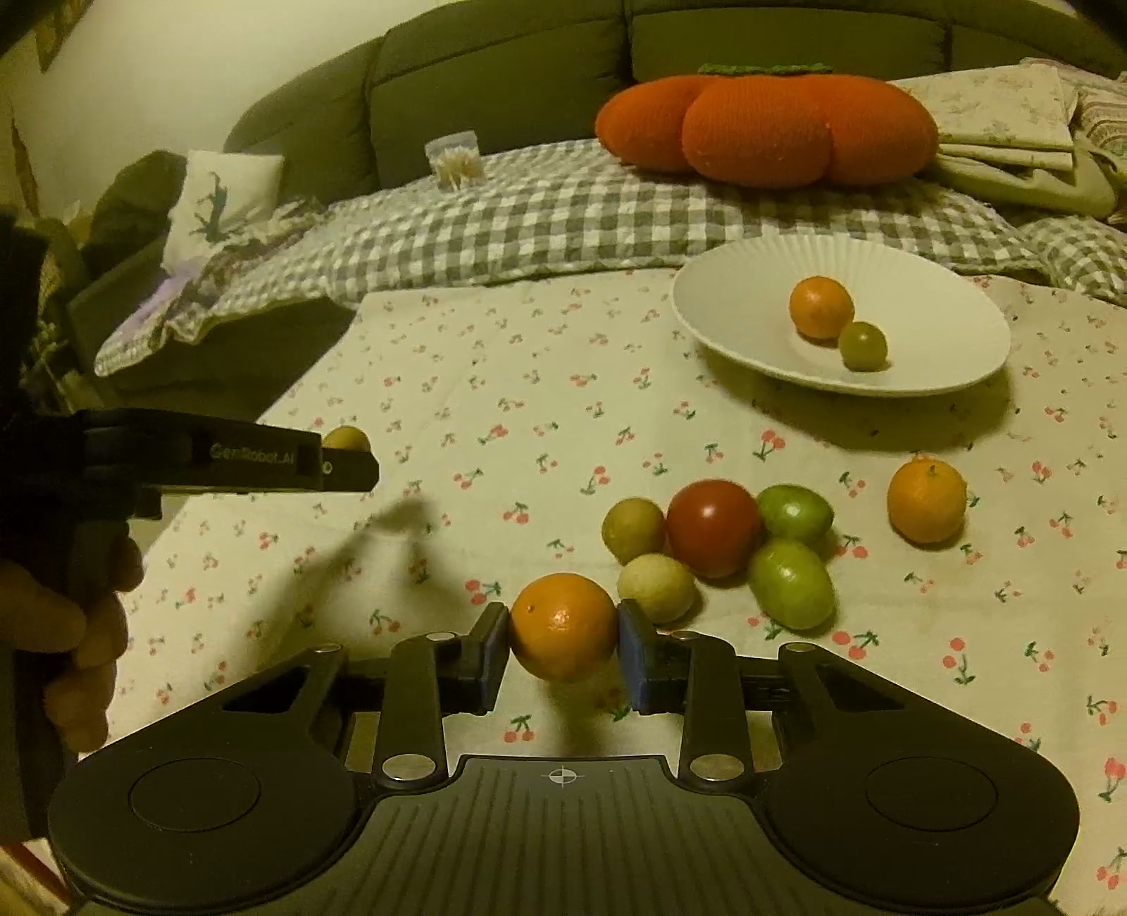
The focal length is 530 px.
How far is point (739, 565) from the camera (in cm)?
18.6
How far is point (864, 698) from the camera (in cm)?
7.1
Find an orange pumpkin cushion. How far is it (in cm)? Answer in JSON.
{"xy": [753, 132], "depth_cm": 33.3}
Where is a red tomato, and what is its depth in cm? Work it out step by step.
Position in the image: (713, 523)
Edge pixels: (713, 480), (713, 578)
Size in the image = 578 - 480 = 98 px
Physical size ≈ 3.7 cm
Depth = focal length × physical size / size in the image = 530 × 3.7 / 98 = 20.0 cm
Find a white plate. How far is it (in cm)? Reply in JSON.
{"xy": [949, 338], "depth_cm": 24.7}
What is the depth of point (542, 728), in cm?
16.9
